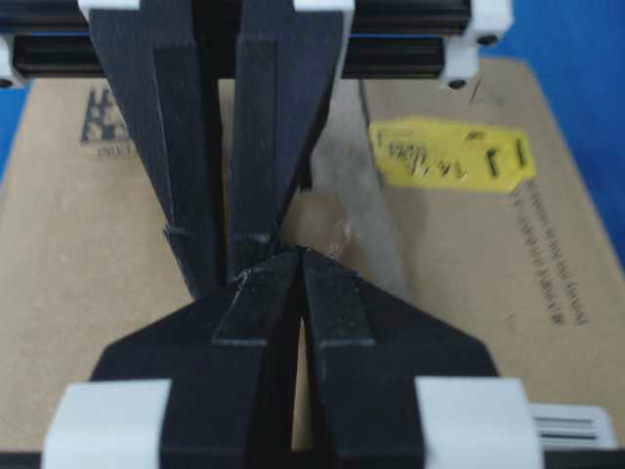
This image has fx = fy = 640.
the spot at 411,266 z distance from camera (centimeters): 19.9
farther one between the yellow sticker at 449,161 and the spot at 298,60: yellow sticker at 449,161
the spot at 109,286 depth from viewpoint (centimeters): 19.5
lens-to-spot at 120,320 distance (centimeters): 18.8
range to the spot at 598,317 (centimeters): 19.6
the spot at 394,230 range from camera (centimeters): 20.5
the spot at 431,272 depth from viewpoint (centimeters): 19.9
